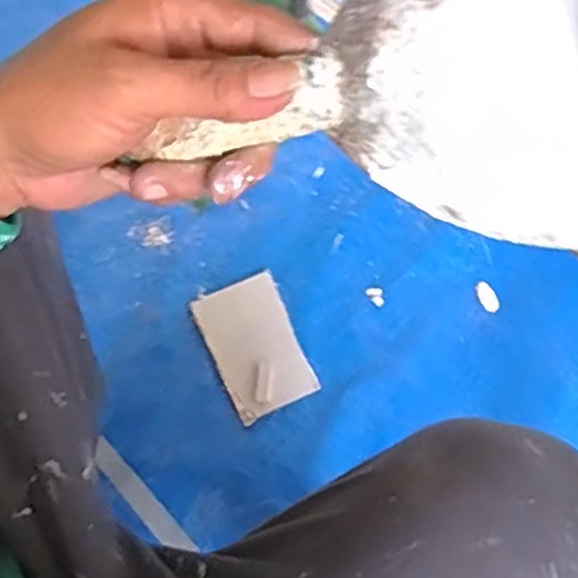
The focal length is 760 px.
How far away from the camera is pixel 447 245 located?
3.066 feet

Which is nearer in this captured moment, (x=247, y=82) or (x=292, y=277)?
(x=247, y=82)

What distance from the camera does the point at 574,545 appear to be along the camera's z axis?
0.302 m

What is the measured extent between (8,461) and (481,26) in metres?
0.374

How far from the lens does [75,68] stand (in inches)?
10.81

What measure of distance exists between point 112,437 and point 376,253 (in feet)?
1.236

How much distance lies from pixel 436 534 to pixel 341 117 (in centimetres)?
17.0

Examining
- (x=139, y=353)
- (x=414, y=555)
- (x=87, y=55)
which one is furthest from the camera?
(x=139, y=353)

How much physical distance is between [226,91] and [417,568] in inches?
7.94

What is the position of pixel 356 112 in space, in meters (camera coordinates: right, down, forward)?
(0.026, -0.068, 0.286)

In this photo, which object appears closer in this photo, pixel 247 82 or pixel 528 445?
pixel 247 82

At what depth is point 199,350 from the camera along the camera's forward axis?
904mm

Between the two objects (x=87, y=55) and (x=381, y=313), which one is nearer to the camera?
(x=87, y=55)

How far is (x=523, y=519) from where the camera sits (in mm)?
301

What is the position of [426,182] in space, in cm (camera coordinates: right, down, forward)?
(5.1, -3.9, 27.6)

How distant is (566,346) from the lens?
0.857 metres

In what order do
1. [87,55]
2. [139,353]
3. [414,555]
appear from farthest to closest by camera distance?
1. [139,353]
2. [414,555]
3. [87,55]

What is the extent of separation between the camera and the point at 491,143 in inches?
10.54

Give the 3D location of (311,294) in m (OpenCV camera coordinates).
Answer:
(0.029, 0.006, 0.936)

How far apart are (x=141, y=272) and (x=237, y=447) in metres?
0.251

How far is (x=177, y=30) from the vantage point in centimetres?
29.8

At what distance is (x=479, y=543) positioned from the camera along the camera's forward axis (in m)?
0.298

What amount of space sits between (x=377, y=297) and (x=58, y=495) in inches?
21.15
